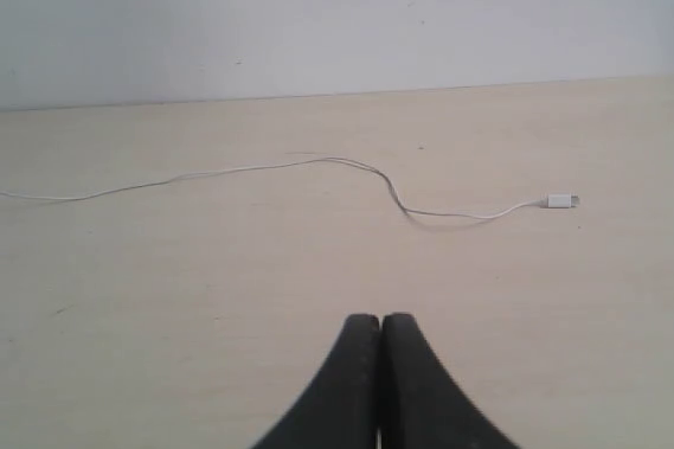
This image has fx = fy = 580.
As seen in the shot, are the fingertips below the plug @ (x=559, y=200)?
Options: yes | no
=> yes
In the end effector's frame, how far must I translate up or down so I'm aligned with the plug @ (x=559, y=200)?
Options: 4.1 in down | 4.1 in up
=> 4.1 in down
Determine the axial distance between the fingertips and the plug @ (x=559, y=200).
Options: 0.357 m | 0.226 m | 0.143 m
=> 0.357 m
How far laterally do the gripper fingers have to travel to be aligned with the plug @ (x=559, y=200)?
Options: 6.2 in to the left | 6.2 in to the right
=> 6.2 in to the right
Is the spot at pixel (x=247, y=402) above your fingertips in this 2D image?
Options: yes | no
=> no
